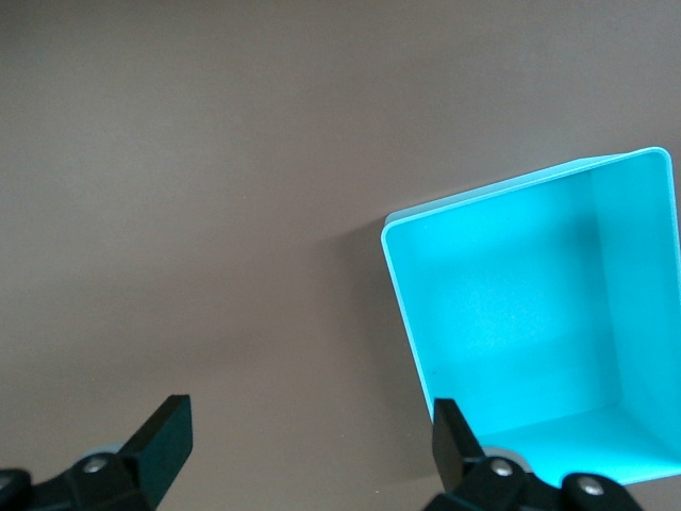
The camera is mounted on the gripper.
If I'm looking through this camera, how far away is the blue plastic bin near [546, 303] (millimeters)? 463 mm.
